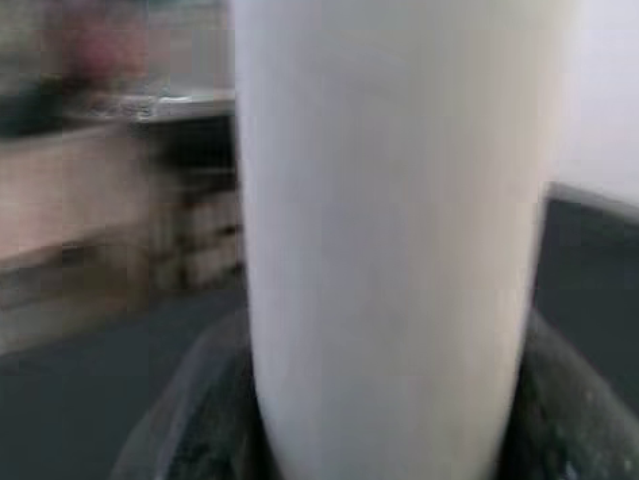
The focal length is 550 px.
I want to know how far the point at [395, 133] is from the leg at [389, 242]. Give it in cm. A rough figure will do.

1 cm

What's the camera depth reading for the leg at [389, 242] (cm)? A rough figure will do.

5 cm

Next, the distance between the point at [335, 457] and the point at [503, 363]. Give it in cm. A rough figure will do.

2 cm

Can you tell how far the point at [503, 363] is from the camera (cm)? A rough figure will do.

6 cm

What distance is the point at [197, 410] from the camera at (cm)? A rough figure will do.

6 cm

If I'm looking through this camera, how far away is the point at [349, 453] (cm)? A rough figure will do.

6 cm

